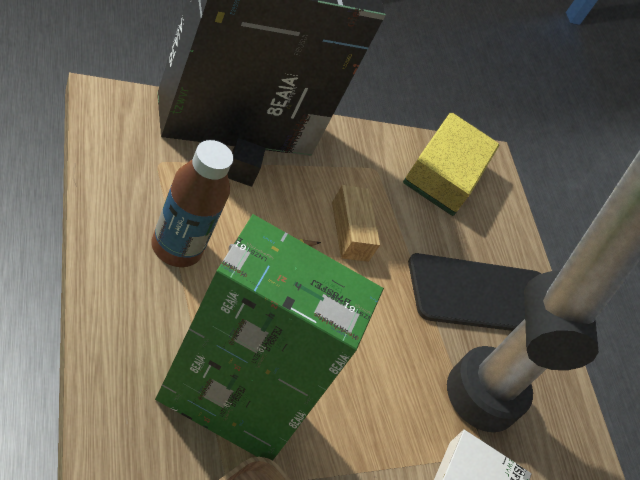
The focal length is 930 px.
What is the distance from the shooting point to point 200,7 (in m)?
0.79

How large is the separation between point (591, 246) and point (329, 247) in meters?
0.29

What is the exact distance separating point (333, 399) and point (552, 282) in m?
0.21

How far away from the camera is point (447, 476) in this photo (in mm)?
748

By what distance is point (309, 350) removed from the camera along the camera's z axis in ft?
2.02

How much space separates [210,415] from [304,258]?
0.17 m

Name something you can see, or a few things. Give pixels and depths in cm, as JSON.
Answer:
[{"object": "phone", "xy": [469, 291], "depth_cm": 90.8}, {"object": "block", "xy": [355, 223], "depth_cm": 88.0}]

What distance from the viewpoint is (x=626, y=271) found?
665mm

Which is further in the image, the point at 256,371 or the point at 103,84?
the point at 103,84

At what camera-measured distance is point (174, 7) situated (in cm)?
220.7

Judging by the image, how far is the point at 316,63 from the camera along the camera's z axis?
84.9 cm

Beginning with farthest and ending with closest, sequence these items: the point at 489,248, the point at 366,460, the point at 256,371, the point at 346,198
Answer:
the point at 489,248 > the point at 346,198 > the point at 366,460 > the point at 256,371

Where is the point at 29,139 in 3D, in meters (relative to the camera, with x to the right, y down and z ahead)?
(-0.569, -0.197, 1.813)

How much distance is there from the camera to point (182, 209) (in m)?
0.76

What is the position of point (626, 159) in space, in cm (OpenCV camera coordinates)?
(82.8, -21.7, 250.0)

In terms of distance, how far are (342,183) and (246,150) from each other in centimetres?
11.5

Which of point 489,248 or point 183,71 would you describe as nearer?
point 183,71

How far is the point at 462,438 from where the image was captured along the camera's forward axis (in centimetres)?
77.5
